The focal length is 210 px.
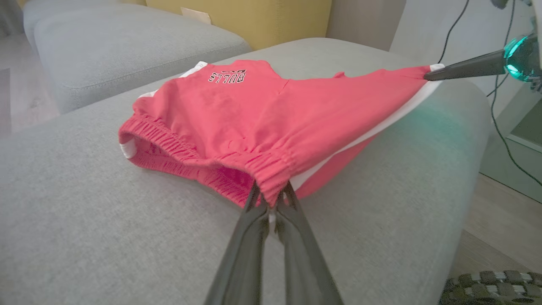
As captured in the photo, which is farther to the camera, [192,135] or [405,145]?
[405,145]

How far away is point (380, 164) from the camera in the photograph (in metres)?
0.23

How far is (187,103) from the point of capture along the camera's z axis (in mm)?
239

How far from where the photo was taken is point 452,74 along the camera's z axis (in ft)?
0.81

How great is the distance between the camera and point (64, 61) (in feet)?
1.66

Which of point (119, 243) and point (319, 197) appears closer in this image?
point (119, 243)

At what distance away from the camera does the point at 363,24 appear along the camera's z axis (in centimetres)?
74.7

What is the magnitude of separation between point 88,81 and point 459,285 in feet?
2.82

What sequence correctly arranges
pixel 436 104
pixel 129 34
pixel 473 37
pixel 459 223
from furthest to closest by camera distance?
pixel 473 37
pixel 129 34
pixel 436 104
pixel 459 223

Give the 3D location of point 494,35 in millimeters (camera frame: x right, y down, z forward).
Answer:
(801, -453, 684)

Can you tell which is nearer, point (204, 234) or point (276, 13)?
point (204, 234)

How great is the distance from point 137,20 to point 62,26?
0.30 metres

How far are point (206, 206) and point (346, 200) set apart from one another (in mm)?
129

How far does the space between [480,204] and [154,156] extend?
93.7 cm

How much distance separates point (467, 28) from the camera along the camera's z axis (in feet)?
2.38

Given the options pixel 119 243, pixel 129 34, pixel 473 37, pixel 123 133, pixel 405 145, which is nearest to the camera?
pixel 119 243

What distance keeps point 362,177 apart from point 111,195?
0.24 m

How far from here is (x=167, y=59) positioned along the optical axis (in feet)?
1.78

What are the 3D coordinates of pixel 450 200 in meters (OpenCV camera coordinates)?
(0.197, 0.042, 0.220)

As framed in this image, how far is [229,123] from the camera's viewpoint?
211mm

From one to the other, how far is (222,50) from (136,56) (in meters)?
0.24

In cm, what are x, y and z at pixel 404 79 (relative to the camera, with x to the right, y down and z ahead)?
(18.1, -11.3, 27.6)

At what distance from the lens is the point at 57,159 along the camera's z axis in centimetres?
21.1
